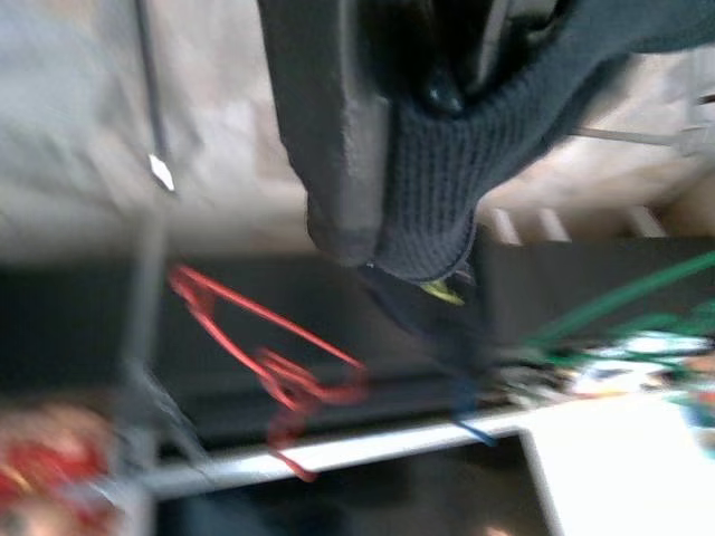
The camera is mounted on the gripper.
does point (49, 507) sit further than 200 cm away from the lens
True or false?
false

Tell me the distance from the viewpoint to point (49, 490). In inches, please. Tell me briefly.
In camera coordinates, point (49, 490) has a depth of 36.9 in.

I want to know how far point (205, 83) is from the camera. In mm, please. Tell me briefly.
Point (205, 83) has a depth from the camera of 1008 mm.

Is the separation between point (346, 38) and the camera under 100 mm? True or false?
true

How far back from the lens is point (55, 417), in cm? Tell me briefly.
The distance between the lens and point (55, 417) is 99.5 cm.

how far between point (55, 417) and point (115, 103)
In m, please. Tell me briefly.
Going straight from point (55, 417) to point (115, 103) covers 0.715 m.

